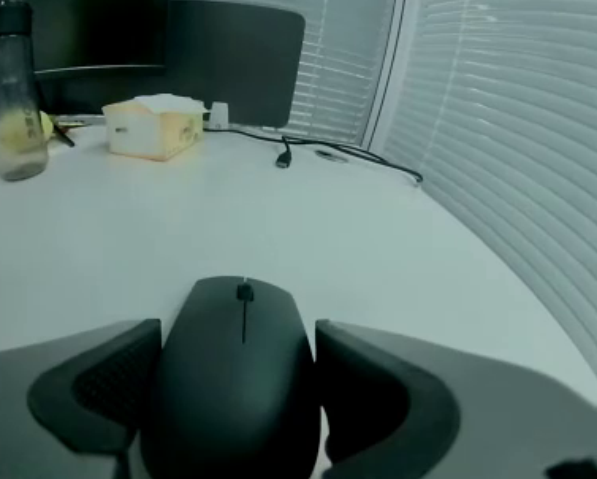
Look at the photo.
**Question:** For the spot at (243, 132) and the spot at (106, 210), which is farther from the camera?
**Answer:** The spot at (243, 132).

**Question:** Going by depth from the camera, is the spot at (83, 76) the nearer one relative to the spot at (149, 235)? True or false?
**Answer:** False.

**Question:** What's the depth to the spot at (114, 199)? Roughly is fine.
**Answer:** ~7 in.

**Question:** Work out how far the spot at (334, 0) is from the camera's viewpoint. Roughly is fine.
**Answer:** ~15 in.

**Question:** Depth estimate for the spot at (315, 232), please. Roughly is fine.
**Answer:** ~9 in.

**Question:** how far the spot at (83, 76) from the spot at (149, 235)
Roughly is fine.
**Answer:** ~13 in.

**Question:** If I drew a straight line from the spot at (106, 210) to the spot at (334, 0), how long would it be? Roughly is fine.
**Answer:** ~23 in.

